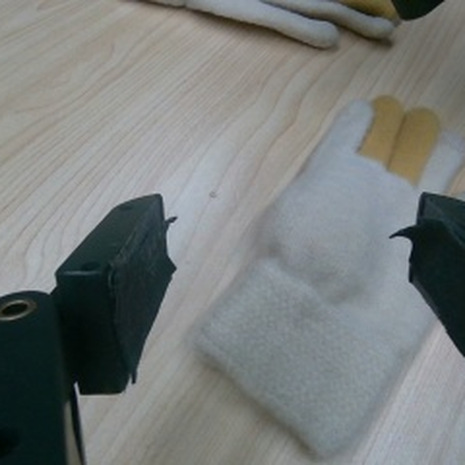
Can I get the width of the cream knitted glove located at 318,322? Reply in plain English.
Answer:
A gripper closing on the cream knitted glove located at 318,322 needs an opening of about 9.2 cm.
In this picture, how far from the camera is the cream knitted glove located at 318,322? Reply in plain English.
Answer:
Looking through the camera, the cream knitted glove located at 318,322 is about 18.0 cm away.
